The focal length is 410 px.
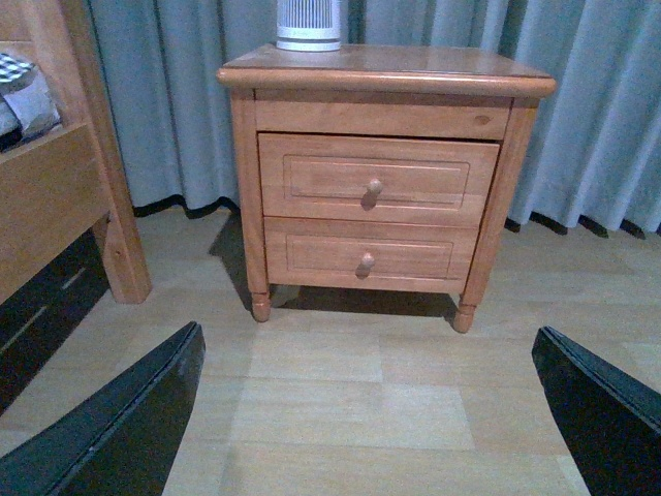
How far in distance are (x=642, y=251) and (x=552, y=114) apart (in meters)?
0.49

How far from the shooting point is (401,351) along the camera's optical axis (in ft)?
2.58

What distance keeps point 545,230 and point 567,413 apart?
1.27 metres

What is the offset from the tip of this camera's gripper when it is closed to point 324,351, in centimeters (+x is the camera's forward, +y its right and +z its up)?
(68.1, -1.9, -16.4)

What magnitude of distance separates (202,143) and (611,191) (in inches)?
42.86

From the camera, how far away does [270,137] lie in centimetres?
61.7

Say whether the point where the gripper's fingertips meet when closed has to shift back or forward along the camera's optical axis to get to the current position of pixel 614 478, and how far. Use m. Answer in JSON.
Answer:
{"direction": "back", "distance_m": 0.025}

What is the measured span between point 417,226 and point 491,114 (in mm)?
201

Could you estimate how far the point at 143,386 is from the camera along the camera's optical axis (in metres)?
0.07

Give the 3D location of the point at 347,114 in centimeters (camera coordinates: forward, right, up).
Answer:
(58.7, 2.5, 19.9)

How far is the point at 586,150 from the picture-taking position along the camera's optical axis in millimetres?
1045

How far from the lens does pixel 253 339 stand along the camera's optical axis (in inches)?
31.79

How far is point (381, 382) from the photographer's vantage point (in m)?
0.72

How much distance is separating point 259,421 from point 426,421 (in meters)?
0.26

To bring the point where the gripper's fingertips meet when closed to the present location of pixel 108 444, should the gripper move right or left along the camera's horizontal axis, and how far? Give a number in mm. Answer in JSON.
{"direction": "left", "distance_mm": 44}

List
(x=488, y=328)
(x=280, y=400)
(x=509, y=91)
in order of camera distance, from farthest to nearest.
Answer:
(x=488, y=328), (x=280, y=400), (x=509, y=91)

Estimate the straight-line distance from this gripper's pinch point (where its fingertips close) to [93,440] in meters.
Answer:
0.06

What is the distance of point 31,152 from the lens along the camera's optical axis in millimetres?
559

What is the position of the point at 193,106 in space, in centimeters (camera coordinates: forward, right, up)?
(98.7, -32.9, 35.4)

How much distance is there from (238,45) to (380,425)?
0.81 meters

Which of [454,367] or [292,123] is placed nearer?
[292,123]

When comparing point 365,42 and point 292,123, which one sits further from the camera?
point 365,42

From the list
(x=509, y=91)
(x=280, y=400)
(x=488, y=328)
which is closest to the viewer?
(x=509, y=91)

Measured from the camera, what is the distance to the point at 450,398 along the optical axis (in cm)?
69.3

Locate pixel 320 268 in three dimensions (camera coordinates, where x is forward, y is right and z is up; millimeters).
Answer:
(728, -17, -25)

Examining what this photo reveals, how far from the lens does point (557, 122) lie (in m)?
1.01
